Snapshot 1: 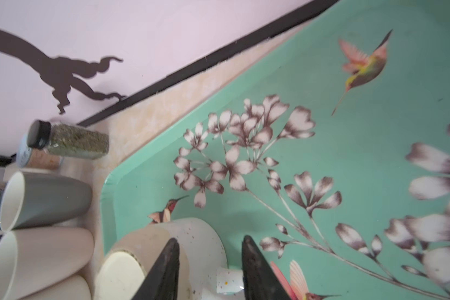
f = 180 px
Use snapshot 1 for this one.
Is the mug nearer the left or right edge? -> Left.
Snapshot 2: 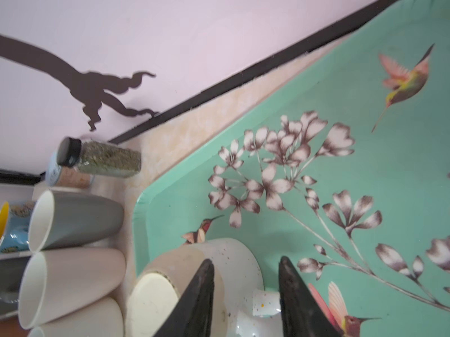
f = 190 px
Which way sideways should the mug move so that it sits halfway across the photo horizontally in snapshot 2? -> Right.
